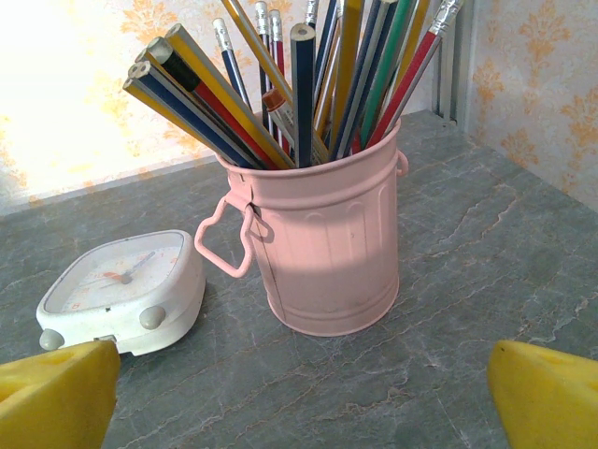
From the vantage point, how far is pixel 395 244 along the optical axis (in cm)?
21.6

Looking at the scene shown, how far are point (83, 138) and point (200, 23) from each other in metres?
0.198

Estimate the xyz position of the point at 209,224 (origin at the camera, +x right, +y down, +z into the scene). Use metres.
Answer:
(-0.048, 0.001, 0.190)

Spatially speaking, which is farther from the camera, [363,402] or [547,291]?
[547,291]

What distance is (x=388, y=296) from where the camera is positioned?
22.3 centimetres

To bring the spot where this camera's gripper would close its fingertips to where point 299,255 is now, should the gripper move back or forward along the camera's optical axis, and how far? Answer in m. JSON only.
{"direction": "forward", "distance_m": 0.091}

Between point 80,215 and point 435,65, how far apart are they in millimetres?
473

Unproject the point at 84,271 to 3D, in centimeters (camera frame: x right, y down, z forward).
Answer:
(-15.0, 3.4, 24.8)

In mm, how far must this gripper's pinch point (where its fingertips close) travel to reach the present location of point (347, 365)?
122

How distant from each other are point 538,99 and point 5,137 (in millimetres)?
593

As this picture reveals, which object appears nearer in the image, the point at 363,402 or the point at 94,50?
the point at 363,402

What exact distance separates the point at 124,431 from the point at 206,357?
0.055 metres

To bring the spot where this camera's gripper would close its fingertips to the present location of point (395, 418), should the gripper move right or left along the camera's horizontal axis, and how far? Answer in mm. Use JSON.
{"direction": "right", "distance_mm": 45}

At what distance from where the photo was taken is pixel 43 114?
0.420m

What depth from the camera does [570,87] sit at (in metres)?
0.331

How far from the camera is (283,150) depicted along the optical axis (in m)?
0.184

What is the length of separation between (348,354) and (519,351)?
0.137m

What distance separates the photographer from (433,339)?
0.208 m

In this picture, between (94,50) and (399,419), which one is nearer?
(399,419)

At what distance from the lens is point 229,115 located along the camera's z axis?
146mm

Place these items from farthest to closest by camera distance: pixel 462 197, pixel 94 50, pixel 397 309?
1. pixel 94 50
2. pixel 462 197
3. pixel 397 309

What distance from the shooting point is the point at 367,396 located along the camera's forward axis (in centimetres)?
18.8

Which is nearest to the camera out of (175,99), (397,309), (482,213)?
(175,99)

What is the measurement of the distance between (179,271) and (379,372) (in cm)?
13.0

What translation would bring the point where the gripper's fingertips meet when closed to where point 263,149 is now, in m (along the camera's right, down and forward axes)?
(-0.018, -0.067, 0.068)

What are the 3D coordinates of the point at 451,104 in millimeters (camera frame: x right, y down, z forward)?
(199, -156, 485)

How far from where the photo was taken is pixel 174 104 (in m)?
0.131
